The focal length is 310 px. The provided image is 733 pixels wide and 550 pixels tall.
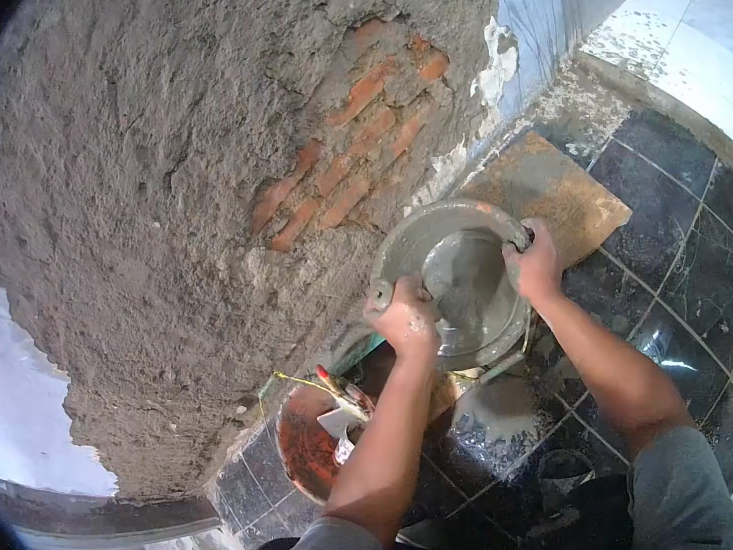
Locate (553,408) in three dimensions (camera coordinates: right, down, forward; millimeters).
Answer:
(367, 276, 499)

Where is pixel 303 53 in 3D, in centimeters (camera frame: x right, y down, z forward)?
(-10.0, -30.1, 34.0)

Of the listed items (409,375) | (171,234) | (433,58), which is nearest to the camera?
(409,375)

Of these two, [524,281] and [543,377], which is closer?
[524,281]

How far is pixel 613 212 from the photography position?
510 mm

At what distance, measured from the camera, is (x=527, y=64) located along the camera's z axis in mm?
564

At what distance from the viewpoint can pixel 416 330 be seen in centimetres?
34.8

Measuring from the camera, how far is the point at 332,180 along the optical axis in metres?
0.547

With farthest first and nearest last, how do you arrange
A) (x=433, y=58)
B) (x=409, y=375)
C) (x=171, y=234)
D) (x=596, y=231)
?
(x=596, y=231) > (x=433, y=58) > (x=171, y=234) > (x=409, y=375)

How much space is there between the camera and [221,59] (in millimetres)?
280

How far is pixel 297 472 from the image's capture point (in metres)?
0.563

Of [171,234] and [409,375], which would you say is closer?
[409,375]

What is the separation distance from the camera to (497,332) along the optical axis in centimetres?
43.8

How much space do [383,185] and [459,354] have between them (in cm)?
37.6

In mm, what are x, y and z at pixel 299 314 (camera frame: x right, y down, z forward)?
(-158, 92, 708)

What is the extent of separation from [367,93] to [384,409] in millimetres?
478

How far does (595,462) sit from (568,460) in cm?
6.0

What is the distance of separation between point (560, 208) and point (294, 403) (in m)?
0.742

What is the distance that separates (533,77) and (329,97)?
0.579 metres

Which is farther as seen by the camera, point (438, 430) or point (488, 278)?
point (438, 430)

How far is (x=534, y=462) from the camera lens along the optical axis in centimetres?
48.0

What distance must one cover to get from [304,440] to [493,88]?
916mm

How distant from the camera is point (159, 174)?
32.5cm
